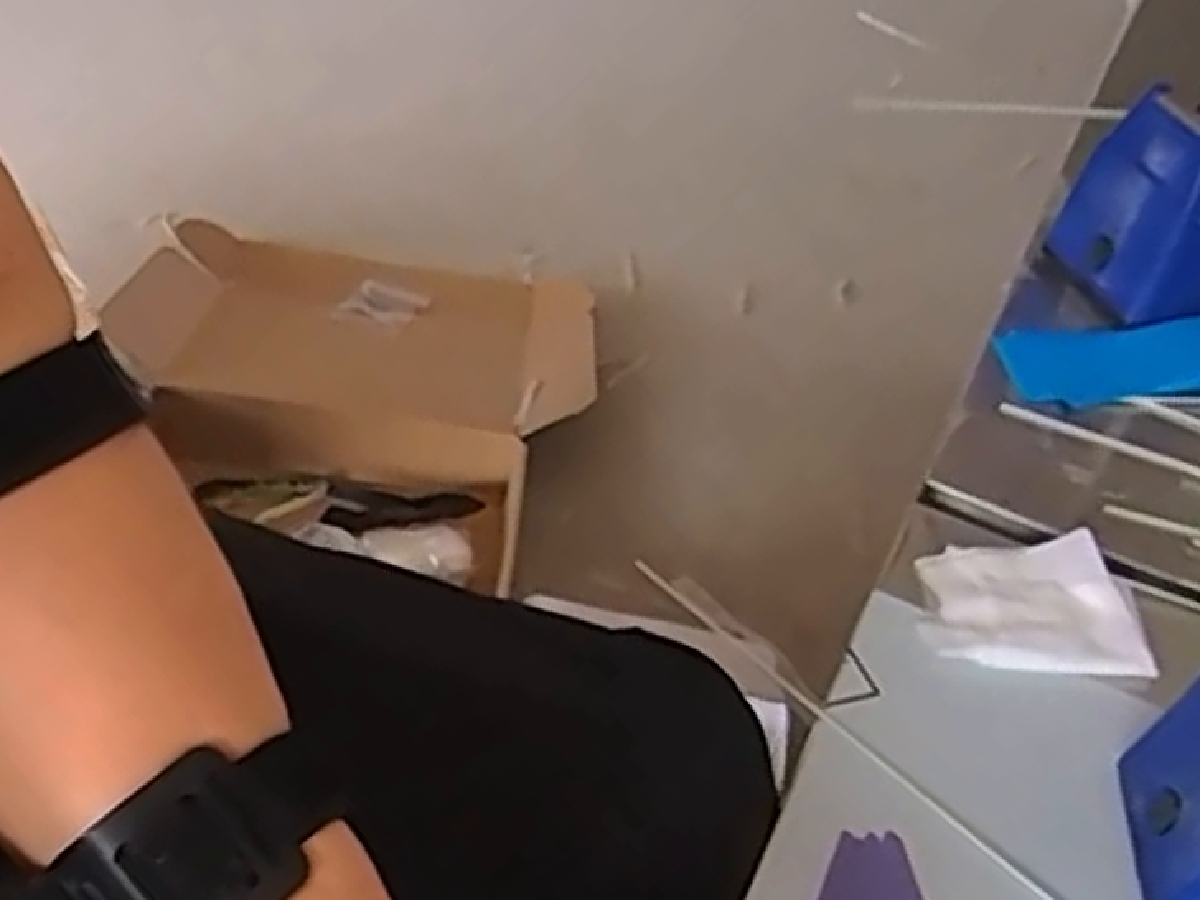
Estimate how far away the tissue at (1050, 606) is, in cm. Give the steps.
Opposite edges: (926, 606), (1136, 606)
Physical size ≈ 8.0 cm
Apparent size = 1136 - 926 = 210 px
Focal length ≈ 1250 px
Depth = focal length * physical size / apparent size = 1250 * 8.0 / 210 = 47.6 cm
